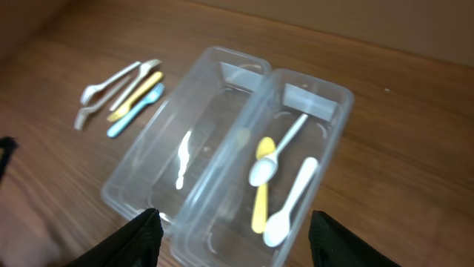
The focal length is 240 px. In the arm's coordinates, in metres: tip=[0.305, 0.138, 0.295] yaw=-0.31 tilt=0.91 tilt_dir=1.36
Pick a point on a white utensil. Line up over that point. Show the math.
White utensil: at (277, 228)
Going straight down, the gripper lands at: (260, 247)
Error right in the image ≈ 0.027 m
Error up in the image ≈ 0.026 m
Image right, in the arm's axes = (cos(yaw), sin(yaw)) = (cos(-0.31), sin(-0.31)) = (0.952, -0.305)
Image up, in the arm's axes = (-sin(yaw), cos(yaw)) = (0.305, 0.952)
Move = error right × image right + error up × image up = 0.027 × (0.952, -0.305) + 0.026 × (0.305, 0.952) = (0.034, 0.017) m
New position = tip + move = (0.305, 0.138) + (0.034, 0.017) = (0.339, 0.155) m
Distance to move = √(0.034² + 0.017²) = 0.038 m
Already lined up (within 0.02 m)? 0.038 ≥ 0.02, so no
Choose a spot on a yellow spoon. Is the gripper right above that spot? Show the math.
Yellow spoon: at (265, 147)
Going straight down, the gripper lands at: (260, 247)
Error right in the image ≈ 0.016 m
Error up in the image ≈ 0.157 m
Image right, in the arm's axes = (cos(yaw), sin(yaw)) = (cos(-0.31), sin(-0.31)) = (0.952, -0.305)
Image up, in the arm's axes = (-sin(yaw), cos(yaw)) = (0.305, 0.952)
Move = error right × image right + error up × image up = 0.016 × (0.952, -0.305) + 0.157 × (0.305, 0.952) = (0.063, 0.145) m
New position = tip + move = (0.305, 0.138) + (0.063, 0.145) = (0.368, 0.283) m
Distance to move = √(0.063² + 0.145²) = 0.158 m
Lined up (within 0.02 m)? 0.158 ≥ 0.02, so no
